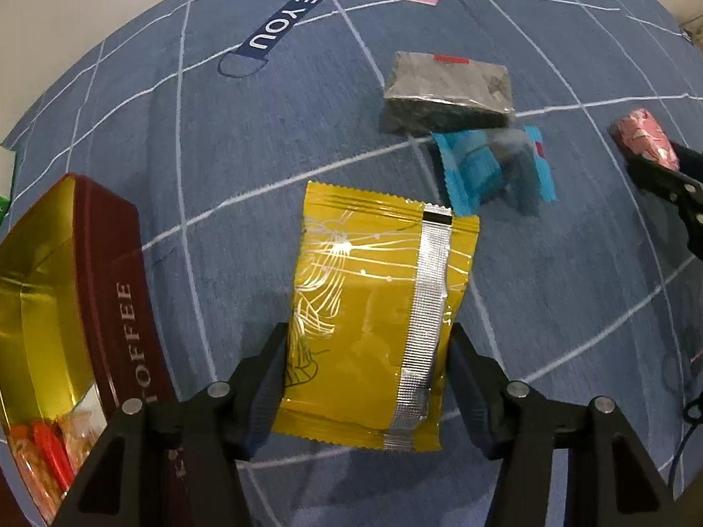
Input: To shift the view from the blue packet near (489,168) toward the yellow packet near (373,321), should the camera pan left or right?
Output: Left.
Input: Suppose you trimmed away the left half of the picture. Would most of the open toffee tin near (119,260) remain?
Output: No.
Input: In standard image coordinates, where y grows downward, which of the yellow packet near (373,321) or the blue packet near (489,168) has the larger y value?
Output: The yellow packet.
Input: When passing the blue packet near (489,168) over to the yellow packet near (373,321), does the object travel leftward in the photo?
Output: Yes.
